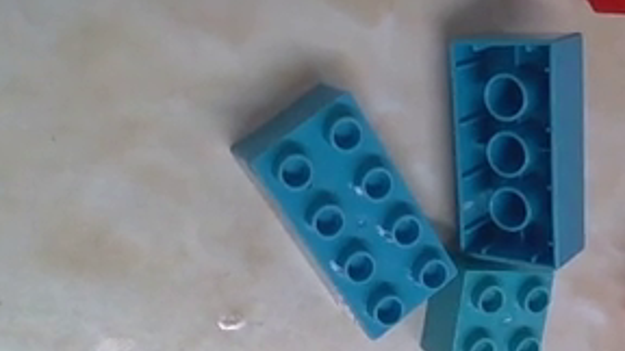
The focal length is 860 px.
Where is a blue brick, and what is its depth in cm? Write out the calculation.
Position in the image: (320, 161)
Opposite edges: (284, 111), (419, 305)
Size in pixels = √((419 − 284)² + (305 − 111)²) = 236 px
Actual size ≈ 6.5 cm
Depth = focal length × actual size ÷ size in pixels = 860 × 6.5 ÷ 236 = 23.7 cm
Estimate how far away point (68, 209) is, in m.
0.21
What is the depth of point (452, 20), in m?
0.25
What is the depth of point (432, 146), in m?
0.25
